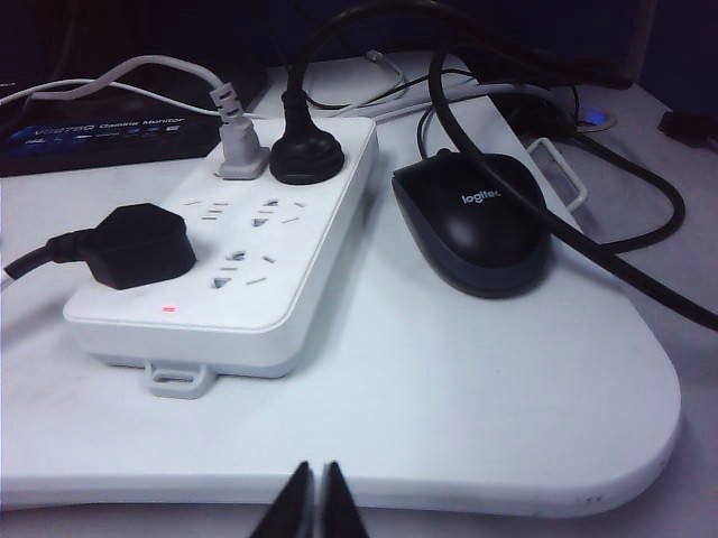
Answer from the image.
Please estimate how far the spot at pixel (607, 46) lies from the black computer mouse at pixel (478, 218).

17.6 in

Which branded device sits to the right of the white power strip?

A black Logitech mouse sits to the right of the power strip.

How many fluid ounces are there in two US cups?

16 fluid ounces

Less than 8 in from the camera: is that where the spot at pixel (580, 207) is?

No

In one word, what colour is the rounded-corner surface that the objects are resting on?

White

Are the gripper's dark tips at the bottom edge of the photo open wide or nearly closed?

The gripper's tips are nearly closed, with only a narrow gap between them.

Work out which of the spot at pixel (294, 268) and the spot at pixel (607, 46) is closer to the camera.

The spot at pixel (294, 268)

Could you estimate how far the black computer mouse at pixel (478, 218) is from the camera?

8.4 in

